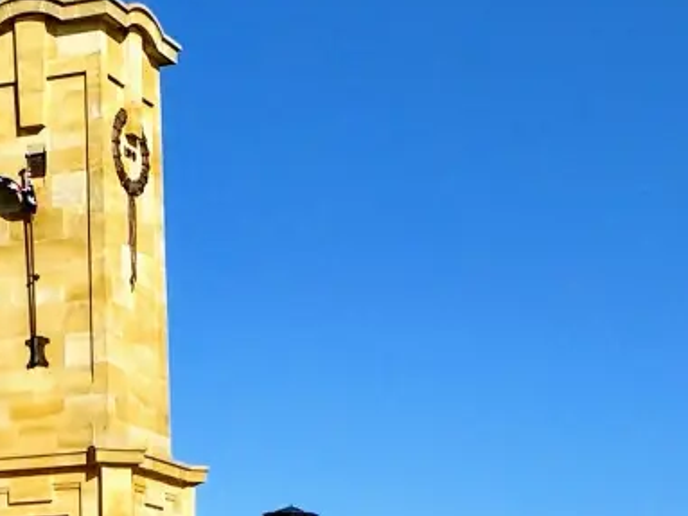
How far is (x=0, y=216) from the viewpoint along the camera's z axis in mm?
41909

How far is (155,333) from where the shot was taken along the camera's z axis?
42914mm

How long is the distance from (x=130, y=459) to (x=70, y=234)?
4.57 metres

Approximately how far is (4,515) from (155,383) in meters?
4.15

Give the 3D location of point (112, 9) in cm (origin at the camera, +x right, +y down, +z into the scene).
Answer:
(-444, -476, 4211)

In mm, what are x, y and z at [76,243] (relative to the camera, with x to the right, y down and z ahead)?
(-5021, -275, 41104)

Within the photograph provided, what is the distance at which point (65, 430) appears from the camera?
40376mm

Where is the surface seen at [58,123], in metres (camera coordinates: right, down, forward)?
(-5.45, -2.58, 41.79)

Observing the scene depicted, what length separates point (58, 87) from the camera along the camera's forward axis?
42.0 meters

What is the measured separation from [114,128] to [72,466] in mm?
6584

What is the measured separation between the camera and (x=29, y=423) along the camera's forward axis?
134ft

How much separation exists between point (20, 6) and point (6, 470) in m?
9.01

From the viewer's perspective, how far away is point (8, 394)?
41118mm

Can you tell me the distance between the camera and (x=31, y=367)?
4101 cm

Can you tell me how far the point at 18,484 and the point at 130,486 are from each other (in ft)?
7.39

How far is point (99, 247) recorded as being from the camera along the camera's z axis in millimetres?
40731

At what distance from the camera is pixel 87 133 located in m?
41.5

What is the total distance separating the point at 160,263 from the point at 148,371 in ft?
7.89
